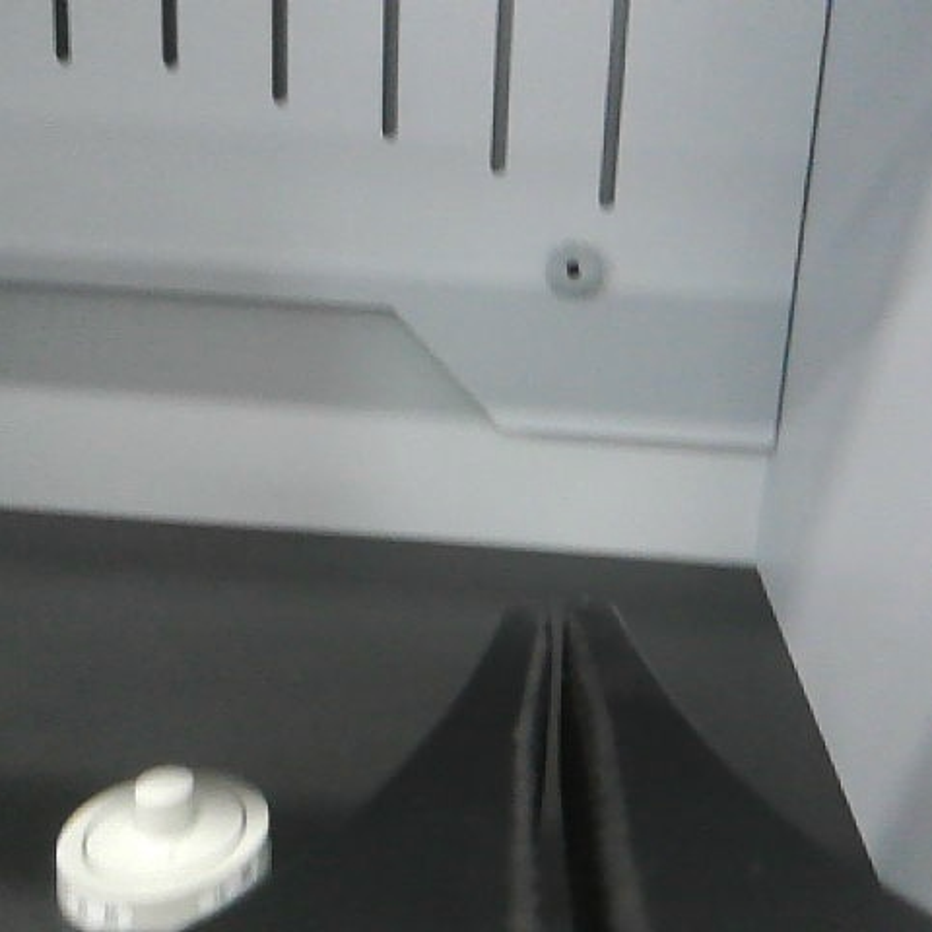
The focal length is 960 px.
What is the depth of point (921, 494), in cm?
51.2
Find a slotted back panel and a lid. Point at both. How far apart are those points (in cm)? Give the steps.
Slotted back panel: pixel (327, 195), depth ≈ 85.8 cm
Lid: pixel (162, 847), depth ≈ 38.8 cm
Difference across the image ≈ 38.3 cm
Depth difference = 85.8 - 38.8 = 47.0 cm
Straight-line distance = √(difference across the image² + depth difference²) = √(38.3² + 47.0²) = 60.6 cm
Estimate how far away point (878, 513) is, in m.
0.58
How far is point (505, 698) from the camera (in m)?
0.09
